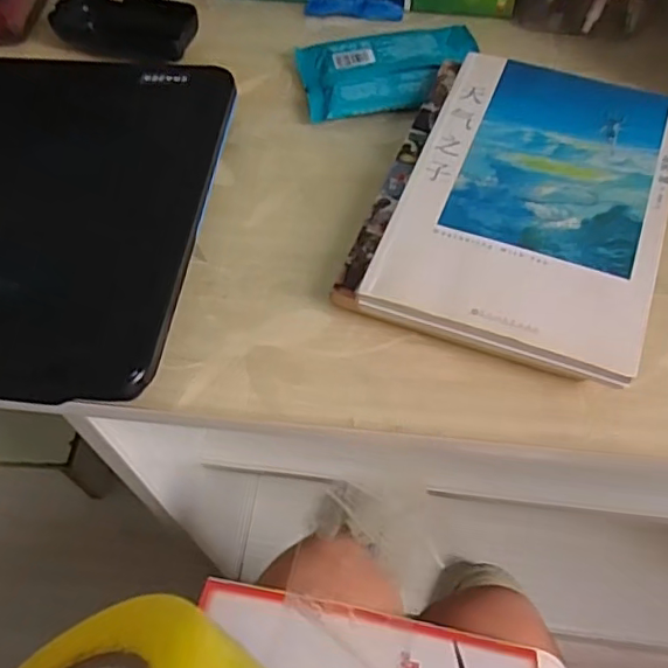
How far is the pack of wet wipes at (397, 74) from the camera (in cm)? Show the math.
Opposite edges: (298, 76), (478, 51)
True span: about 13.2 cm
Span in pixels = sqrt((478 - 298)^2 + (76 - 51)^2) = 182 px
Focal length: about 650 px
Depth = focal length * true span / span in pixels = 650 * 13.2 / 182 = 47.1 cm
